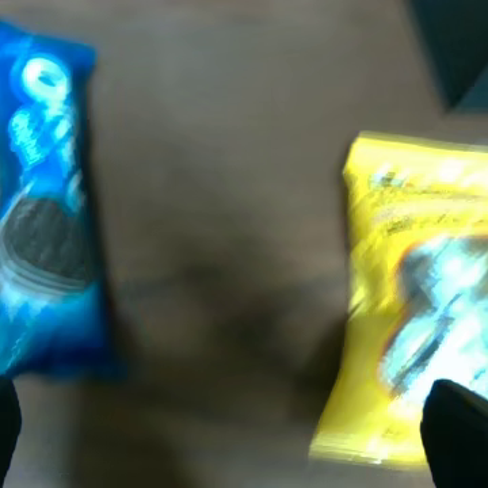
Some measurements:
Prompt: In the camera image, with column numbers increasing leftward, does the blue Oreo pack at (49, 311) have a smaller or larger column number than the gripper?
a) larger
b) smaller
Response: a)

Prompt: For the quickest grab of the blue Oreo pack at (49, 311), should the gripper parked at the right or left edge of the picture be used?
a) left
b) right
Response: a)

